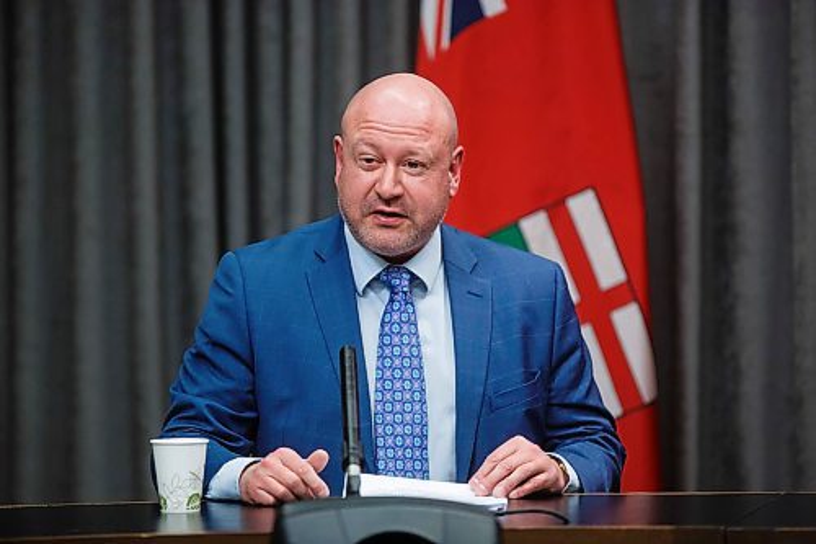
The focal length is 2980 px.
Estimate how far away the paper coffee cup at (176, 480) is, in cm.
491.4
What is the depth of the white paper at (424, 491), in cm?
488.7
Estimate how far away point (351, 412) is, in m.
4.41
